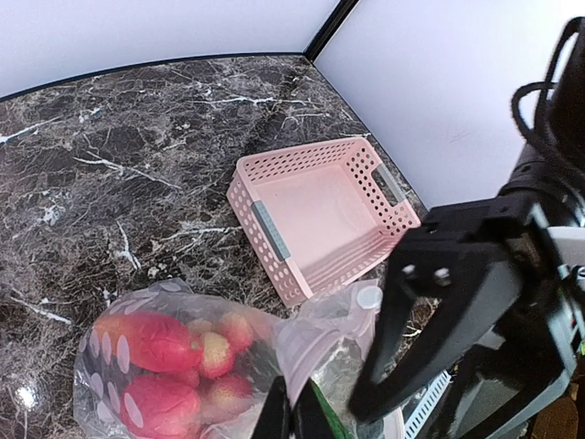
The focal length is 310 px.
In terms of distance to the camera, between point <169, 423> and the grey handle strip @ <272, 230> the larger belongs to the grey handle strip @ <272, 230>.
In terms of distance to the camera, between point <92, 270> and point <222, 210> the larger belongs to point <222, 210>.
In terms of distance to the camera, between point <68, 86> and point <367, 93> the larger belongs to point <367, 93>.
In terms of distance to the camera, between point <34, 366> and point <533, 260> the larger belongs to point <34, 366>.
